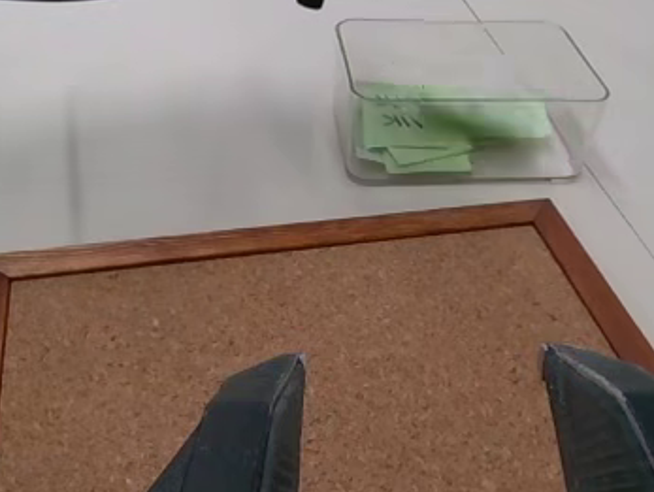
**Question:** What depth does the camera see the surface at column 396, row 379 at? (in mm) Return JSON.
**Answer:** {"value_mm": 301}

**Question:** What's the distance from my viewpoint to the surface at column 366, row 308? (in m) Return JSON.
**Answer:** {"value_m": 0.332}

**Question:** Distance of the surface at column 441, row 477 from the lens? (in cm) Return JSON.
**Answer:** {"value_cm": 26.7}

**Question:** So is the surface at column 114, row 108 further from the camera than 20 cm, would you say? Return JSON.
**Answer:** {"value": true}

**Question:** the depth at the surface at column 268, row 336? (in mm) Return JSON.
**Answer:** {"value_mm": 315}

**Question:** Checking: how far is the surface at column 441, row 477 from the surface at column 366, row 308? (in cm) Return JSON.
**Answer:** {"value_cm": 9.0}

